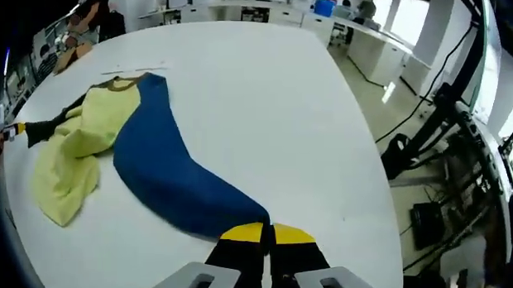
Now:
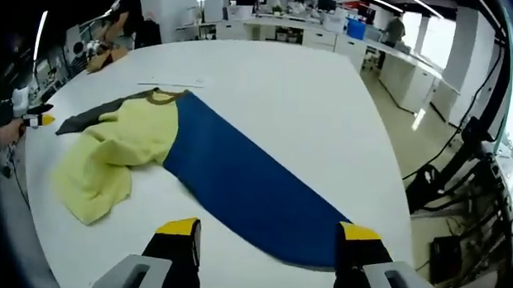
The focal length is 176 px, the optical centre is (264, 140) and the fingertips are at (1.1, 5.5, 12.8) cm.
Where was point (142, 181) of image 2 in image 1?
[108, 167]
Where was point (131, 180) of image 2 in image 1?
[98, 169]
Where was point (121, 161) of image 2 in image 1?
[87, 151]
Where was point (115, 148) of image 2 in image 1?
[81, 138]
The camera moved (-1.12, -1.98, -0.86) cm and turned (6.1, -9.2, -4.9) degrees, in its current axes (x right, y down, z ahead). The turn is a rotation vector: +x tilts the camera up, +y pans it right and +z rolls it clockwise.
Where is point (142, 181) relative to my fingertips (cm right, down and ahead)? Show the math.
In image 1: (108, 167)
Lens distortion: too large to triangulate
Depth ≈ 20.6 cm
Right of the camera ≈ -17.8 cm
Down from the camera ≈ 5.9 cm
From the fingertips = (right, down, depth) - fingertips = (-17.8, 5.9, 20.6) - (1.1, 5.5, 12.8) = (-18.9, 0.4, 7.8) cm
Would closing now pinch that exact spot? no
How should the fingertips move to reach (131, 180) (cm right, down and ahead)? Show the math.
In image 1: (98, 169)
Lens distortion: too large to triangulate
Depth ≈ 20.0 cm
Right of the camera ≈ -19.8 cm
Down from the camera ≈ 5.9 cm
From the fingertips = (right, down, depth) - fingertips = (-19.8, 5.9, 20.0) - (1.1, 5.5, 12.8) = (-20.9, 0.4, 7.2) cm
Would closing now pinch that exact spot? no
